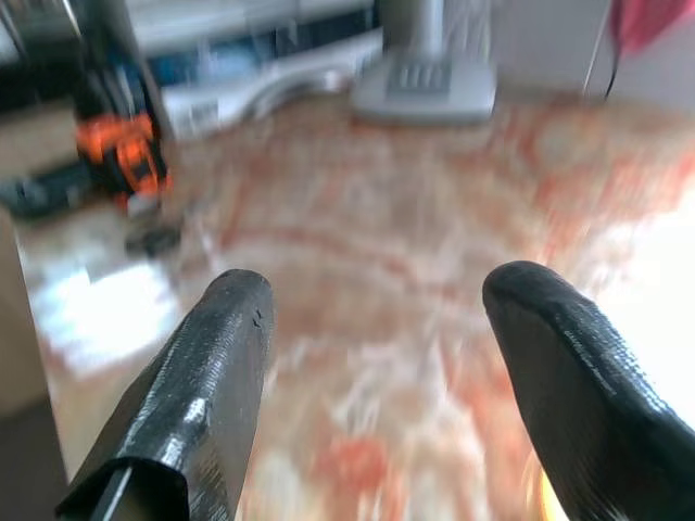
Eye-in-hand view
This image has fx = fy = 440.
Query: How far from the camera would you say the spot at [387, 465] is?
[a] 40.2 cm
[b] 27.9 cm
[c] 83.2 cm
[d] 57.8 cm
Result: b
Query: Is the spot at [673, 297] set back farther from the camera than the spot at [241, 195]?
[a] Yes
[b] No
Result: b
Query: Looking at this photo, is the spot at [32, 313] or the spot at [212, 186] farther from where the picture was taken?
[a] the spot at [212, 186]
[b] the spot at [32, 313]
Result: a
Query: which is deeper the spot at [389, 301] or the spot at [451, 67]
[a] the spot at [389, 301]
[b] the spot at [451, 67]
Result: b
